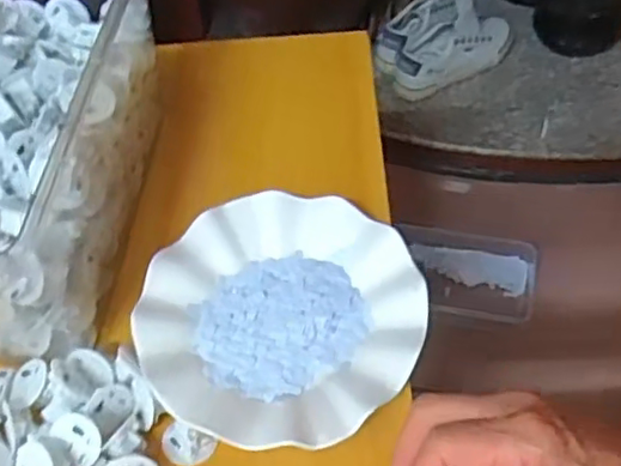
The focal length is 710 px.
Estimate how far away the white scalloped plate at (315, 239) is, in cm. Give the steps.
Edges: (131, 318), (429, 318)
Actual span ≈ 19.5 cm
Span in pixels = 429 - 131 = 298 px
Depth = focal length · actual span / span in pixels = 710 · 19.5 / 298 = 46.5 cm
